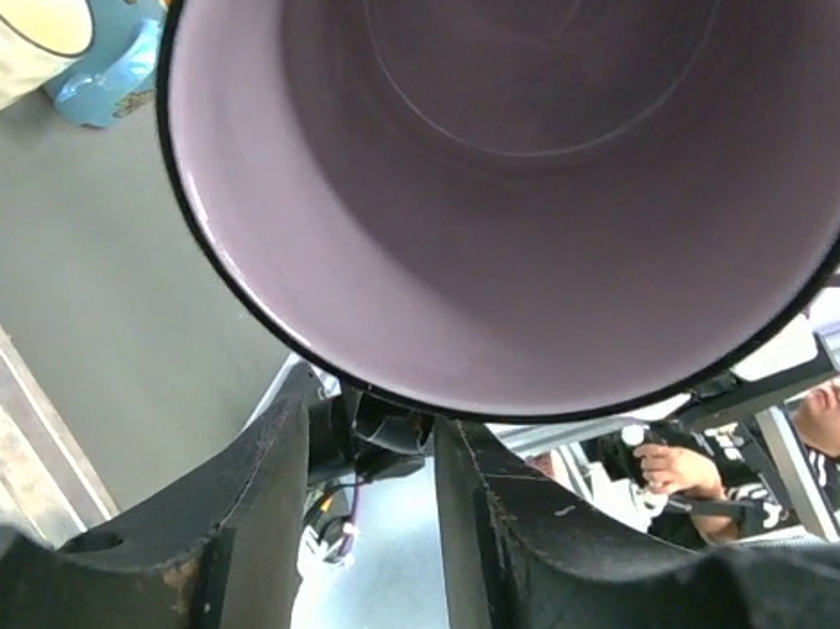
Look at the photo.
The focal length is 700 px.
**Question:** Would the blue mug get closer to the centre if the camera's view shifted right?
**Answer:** no

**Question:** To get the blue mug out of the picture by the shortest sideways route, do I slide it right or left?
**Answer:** left

